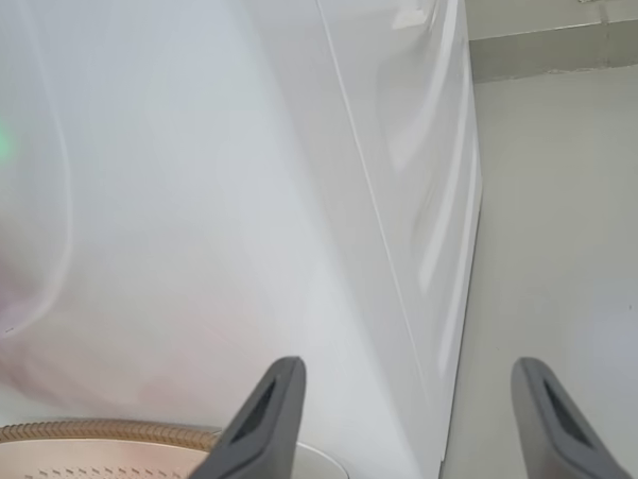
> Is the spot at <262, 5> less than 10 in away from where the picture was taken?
Yes
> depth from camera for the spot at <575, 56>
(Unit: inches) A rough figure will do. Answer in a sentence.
Its depth is about 36 in.
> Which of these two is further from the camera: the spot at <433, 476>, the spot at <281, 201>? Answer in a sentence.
The spot at <433, 476> is the farther one.
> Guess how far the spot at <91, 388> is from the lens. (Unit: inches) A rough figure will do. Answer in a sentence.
The spot at <91, 388> sits about 15 in away.
